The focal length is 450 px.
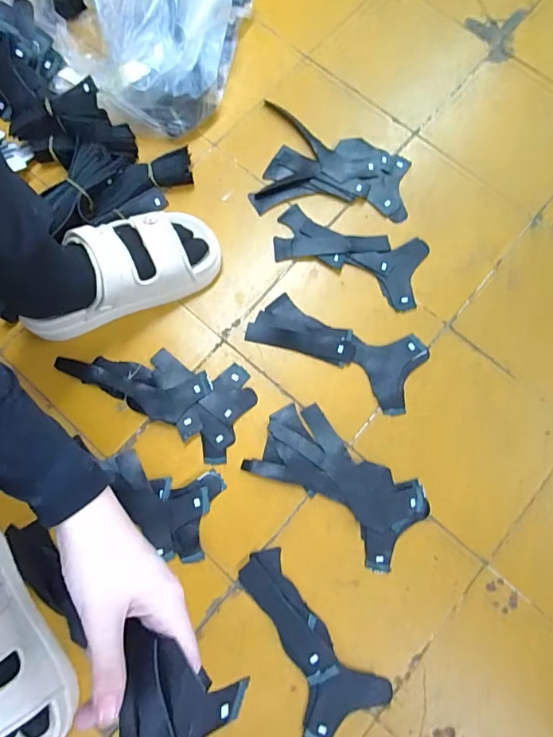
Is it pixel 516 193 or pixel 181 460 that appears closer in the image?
pixel 181 460

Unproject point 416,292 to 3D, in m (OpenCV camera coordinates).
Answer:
(0.180, -0.097, 0.574)

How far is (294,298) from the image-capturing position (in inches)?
22.51

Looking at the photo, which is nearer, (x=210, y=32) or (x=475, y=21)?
(x=210, y=32)

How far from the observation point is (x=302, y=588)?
0.499 meters

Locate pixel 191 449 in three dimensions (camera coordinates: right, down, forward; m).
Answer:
(-0.101, 0.096, 0.534)

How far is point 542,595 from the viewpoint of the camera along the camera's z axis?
1.654ft

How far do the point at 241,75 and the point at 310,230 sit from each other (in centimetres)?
25.8

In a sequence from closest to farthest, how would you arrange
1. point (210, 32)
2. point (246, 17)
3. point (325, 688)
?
point (325, 688) < point (210, 32) < point (246, 17)

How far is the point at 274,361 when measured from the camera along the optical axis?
556 mm

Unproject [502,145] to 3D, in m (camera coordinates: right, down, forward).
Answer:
(0.309, -0.306, 0.610)

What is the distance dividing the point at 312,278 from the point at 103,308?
0.258 meters

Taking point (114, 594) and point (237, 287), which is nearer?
point (114, 594)

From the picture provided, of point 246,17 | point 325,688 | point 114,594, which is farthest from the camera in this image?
point 246,17

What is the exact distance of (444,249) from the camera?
0.583m

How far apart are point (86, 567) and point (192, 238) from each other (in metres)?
0.389

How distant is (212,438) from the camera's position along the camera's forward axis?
531 millimetres

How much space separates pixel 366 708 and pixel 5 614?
379 mm

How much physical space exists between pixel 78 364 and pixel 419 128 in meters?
0.553

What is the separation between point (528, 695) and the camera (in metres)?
0.483

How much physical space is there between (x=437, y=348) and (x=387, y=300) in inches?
3.41

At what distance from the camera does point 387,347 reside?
1.822 ft

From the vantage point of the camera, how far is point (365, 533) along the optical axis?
510 mm
